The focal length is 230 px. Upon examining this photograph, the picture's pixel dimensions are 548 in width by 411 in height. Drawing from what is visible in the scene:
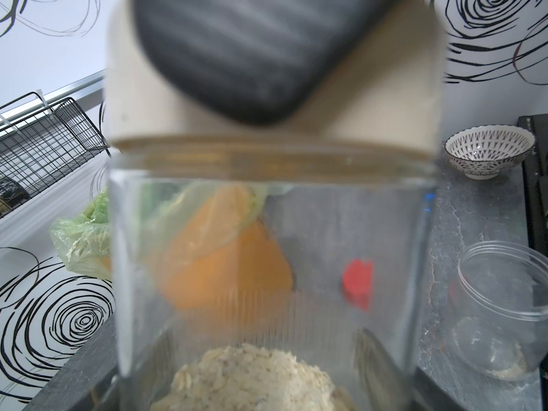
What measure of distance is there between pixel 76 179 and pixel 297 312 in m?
0.65

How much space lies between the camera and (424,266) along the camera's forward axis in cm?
36.3

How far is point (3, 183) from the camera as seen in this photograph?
0.31 meters

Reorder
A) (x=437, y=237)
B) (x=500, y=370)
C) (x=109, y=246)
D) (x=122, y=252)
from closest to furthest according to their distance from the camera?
(x=122, y=252) → (x=109, y=246) → (x=500, y=370) → (x=437, y=237)

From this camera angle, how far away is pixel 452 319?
0.30m

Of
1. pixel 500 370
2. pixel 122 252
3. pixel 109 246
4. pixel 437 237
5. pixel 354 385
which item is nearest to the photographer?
pixel 354 385

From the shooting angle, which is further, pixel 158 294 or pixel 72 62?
pixel 72 62

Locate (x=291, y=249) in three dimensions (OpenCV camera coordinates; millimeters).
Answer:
(6, 14, 76)

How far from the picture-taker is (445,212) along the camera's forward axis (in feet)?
1.38

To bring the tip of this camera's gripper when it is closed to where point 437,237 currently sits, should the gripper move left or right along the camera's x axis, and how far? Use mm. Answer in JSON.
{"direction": "right", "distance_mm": 271}

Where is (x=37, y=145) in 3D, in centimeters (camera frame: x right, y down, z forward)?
(-47.1, -11.1, 43.1)

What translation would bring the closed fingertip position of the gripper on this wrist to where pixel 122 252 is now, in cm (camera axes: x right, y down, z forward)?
(-6.0, -3.3, 0.0)

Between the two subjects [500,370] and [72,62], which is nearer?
[500,370]

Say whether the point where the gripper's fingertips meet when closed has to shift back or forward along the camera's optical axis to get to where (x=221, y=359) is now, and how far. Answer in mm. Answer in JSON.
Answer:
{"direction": "back", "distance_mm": 41}

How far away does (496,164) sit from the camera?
0.40 m

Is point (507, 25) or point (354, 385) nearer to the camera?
point (354, 385)

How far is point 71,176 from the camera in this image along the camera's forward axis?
0.51 m

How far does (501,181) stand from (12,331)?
3.234ft

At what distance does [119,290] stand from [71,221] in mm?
238

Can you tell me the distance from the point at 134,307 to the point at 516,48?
0.71 metres

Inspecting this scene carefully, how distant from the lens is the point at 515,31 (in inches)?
17.96

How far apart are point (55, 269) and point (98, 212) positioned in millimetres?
341

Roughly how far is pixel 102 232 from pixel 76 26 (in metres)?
0.54

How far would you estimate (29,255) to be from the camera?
0.46m

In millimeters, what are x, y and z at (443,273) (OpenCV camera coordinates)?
(246, 93, 348)

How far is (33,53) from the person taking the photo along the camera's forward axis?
0.43 meters

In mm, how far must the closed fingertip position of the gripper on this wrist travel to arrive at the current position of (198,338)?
38
